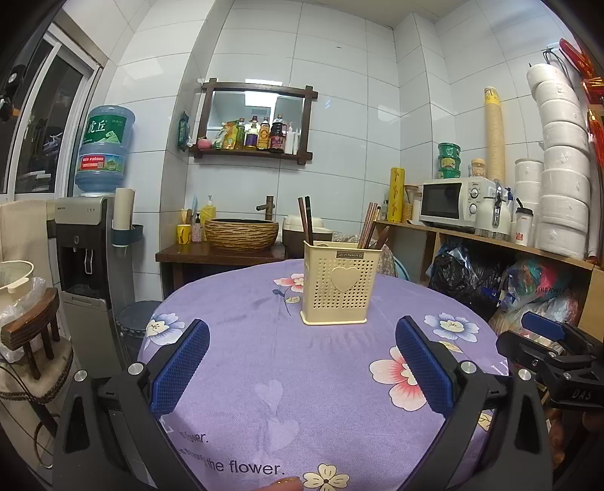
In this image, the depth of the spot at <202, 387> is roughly 22.9cm.
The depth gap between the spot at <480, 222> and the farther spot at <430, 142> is 46.7cm.
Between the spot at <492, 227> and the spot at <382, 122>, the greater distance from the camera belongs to the spot at <382, 122>.
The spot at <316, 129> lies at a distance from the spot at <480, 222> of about 114.2cm.
